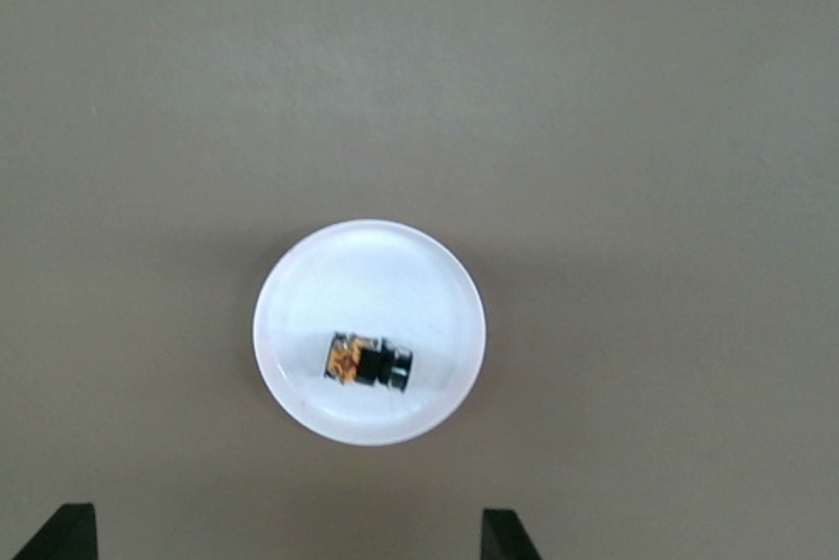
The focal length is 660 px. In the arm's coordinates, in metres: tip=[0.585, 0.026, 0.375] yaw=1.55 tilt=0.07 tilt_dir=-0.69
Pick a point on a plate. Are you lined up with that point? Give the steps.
Plate: at (365, 279)
Spot straight below the gripper: (341, 281)
Offset right in the image: about 0.020 m
Offset up in the image: about 0.001 m
Image right, in the arm's axes = (cos(yaw), sin(yaw)) = (cos(1.55), sin(1.55)) = (0.021, 1.000)
Image up, in the arm's axes = (-sin(yaw), cos(yaw)) = (-1.000, 0.021)
Move = offset right * image right + offset up * image up = 0.020 * (0.021, 1.000) + 0.001 * (-1.000, 0.021) = (-0.001, 0.020) m
Target = tip + move = (0.585, 0.026) + (-0.001, 0.020) = (0.584, 0.046) m
Length of the move = sqrt((-0.001)^2 + 0.020^2) = 0.02002 m
Lined up (within 0.02 m)? 0.02002 >= 0.02, so no
